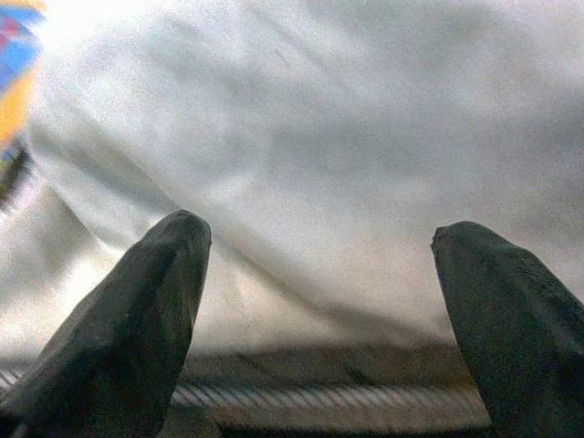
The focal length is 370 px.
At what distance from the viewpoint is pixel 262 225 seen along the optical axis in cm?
13.2

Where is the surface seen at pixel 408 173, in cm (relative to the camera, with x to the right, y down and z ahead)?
(3.6, -1.3, 11.6)

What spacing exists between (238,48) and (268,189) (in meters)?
0.04

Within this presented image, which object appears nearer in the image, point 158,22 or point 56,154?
point 158,22

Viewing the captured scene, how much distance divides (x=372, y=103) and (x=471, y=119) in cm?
2.8

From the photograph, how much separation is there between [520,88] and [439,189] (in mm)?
34

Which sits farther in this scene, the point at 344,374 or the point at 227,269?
the point at 344,374

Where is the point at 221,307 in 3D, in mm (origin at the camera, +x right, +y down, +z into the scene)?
(-28, 36, 145)

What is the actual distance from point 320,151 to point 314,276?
45mm

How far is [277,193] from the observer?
127 mm

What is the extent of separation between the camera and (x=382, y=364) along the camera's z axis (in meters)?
0.19

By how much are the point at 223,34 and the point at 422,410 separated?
0.23 m

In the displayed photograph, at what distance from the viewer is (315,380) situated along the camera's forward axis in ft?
0.64

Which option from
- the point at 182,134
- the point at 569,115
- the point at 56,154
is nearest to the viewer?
the point at 569,115

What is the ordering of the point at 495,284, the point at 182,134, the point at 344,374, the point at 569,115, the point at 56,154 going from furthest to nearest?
1. the point at 344,374
2. the point at 56,154
3. the point at 182,134
4. the point at 569,115
5. the point at 495,284

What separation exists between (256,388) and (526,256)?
0.16 m

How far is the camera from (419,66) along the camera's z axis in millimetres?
103

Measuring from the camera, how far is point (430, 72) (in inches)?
4.03

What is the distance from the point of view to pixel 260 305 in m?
0.14

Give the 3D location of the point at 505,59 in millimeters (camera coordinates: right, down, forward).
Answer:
(55, -40, 96)

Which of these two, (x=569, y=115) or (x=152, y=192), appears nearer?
(x=569, y=115)

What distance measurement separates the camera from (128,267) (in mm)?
69

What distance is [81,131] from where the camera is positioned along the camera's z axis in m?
0.14
